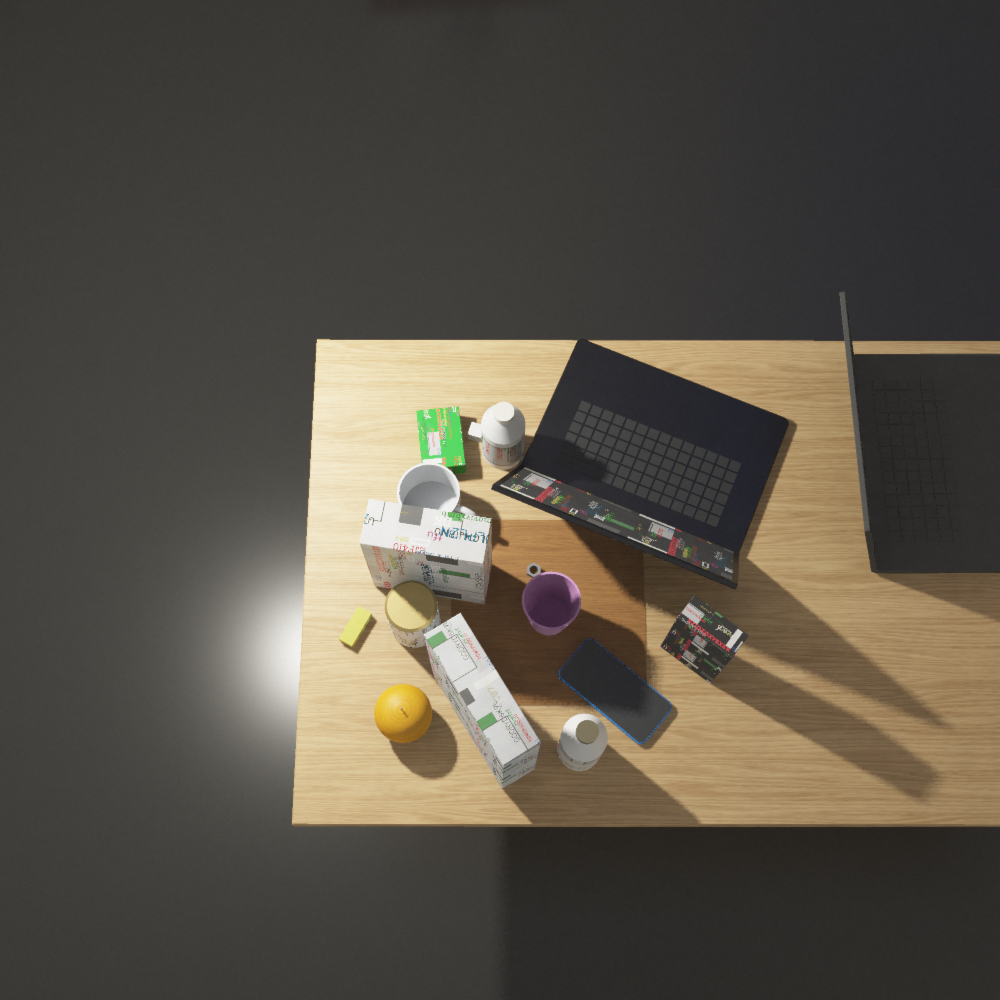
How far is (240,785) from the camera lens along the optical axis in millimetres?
2555

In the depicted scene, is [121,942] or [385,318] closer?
[121,942]

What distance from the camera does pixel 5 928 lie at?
2.466 m

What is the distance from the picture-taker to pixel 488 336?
287.8 cm

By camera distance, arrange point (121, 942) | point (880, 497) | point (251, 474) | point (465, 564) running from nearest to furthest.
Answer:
point (465, 564) < point (880, 497) < point (121, 942) < point (251, 474)

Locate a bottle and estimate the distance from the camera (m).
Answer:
(582, 742), 1.642 m

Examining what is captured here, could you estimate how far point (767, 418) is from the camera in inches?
76.88

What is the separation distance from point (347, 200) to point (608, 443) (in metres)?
1.332

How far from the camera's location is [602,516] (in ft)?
5.818

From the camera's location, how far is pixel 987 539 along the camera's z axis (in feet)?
6.205

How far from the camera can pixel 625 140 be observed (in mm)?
3047

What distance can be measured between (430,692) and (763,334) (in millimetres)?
1428

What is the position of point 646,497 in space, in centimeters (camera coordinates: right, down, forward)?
(22.2, -0.4, 191.1)

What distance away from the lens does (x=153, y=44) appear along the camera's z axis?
10.272 ft

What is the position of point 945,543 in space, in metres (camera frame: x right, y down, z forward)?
(0.666, 0.065, 1.889)

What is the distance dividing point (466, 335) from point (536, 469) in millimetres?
1018

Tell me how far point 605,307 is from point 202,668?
3.947ft

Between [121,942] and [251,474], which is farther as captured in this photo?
[251,474]
